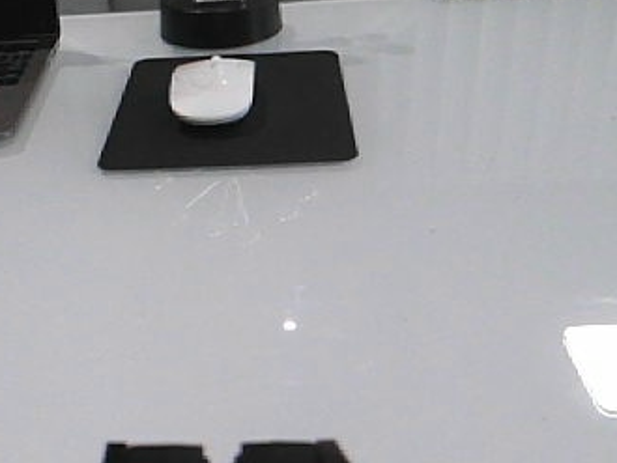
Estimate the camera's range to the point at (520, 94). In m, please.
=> 0.667 meters
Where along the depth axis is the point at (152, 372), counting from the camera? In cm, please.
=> 39.5 centimeters
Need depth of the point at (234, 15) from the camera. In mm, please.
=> 762 millimeters
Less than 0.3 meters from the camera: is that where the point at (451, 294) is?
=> no
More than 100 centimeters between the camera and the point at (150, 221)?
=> no
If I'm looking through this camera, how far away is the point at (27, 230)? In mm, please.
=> 505 millimeters
